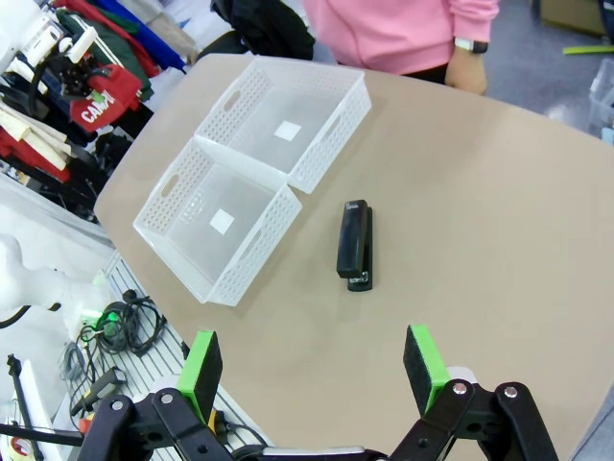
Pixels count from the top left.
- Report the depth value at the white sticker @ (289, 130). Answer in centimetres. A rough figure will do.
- From where the picture was taken, the white sticker @ (289, 130) is about 63 centimetres away.
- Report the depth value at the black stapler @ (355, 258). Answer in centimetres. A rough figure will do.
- From where the picture was taken, the black stapler @ (355, 258) is about 41 centimetres away.
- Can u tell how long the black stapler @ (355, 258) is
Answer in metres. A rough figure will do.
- Tip to tip, the black stapler @ (355, 258) measures about 0.12 metres.
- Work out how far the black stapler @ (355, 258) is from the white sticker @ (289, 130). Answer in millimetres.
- The actual distance between the black stapler @ (355, 258) and the white sticker @ (289, 130) is close to 328 millimetres.
